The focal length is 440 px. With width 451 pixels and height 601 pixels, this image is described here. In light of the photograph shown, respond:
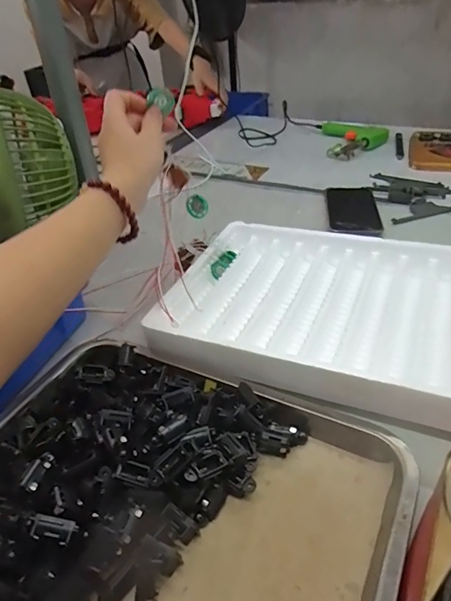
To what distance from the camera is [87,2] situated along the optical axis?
131.8 cm

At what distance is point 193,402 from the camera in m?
0.379

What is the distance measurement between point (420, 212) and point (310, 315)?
1.121 ft

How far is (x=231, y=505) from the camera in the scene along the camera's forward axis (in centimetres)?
34.1

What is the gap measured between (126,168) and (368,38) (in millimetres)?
2246

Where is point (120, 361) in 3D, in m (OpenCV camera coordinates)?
(-0.103, 0.060, 0.431)

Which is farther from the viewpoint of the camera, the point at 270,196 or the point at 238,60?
the point at 238,60

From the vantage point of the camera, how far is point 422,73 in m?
2.121

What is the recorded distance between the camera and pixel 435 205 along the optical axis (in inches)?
27.65

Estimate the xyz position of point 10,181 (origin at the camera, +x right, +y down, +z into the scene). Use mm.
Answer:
(-256, -142, 524)

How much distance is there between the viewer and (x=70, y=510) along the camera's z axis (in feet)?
0.998

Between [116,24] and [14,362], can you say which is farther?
[116,24]

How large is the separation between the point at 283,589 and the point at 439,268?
0.385 meters

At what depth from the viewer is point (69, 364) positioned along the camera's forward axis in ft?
1.499

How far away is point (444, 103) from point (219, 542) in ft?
7.751

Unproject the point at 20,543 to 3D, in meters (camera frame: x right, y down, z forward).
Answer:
(-0.137, 0.163, 0.295)

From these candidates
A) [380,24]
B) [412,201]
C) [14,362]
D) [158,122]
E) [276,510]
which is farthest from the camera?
[380,24]

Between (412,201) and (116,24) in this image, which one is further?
(116,24)

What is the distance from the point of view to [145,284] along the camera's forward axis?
55.9 cm

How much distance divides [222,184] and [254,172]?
0.325 ft

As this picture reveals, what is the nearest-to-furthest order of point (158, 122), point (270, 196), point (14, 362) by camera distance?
1. point (14, 362)
2. point (158, 122)
3. point (270, 196)

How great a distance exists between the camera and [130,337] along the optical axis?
52.5 centimetres

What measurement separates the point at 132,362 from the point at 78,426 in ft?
0.286
